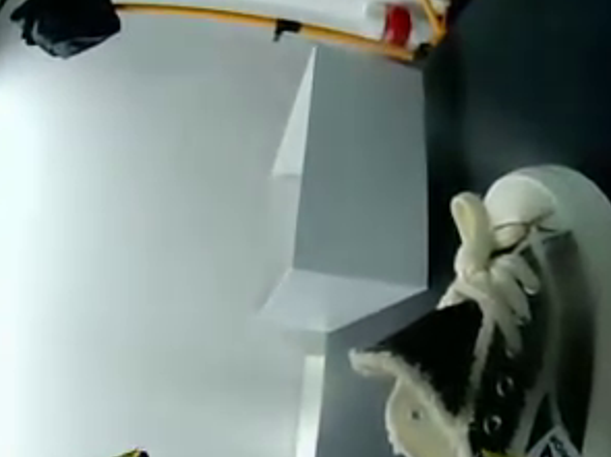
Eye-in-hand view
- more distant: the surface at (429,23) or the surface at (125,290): surface at (429,23)
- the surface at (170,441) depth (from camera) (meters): 1.44
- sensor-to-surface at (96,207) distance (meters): 1.62
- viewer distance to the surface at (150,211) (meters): 1.65
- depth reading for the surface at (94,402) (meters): 1.43
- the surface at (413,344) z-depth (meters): 0.18
